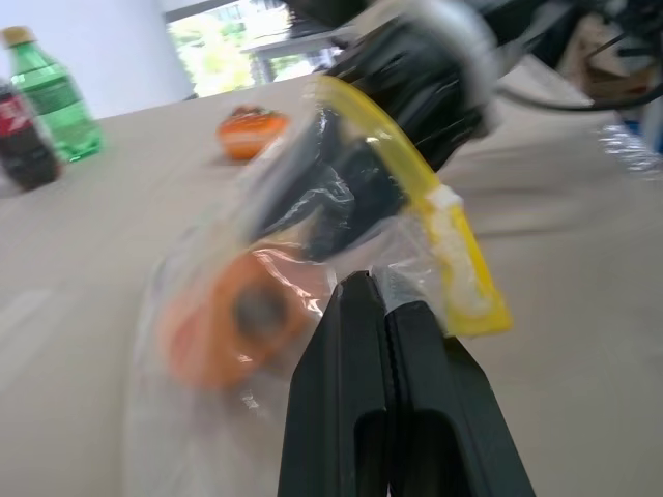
Can I get the width of the orange snack seen at (252, 128)?
=> approximately 58 mm
Guess how far the orange snack seen at (252, 128) is from the lens.
=> approximately 382 mm
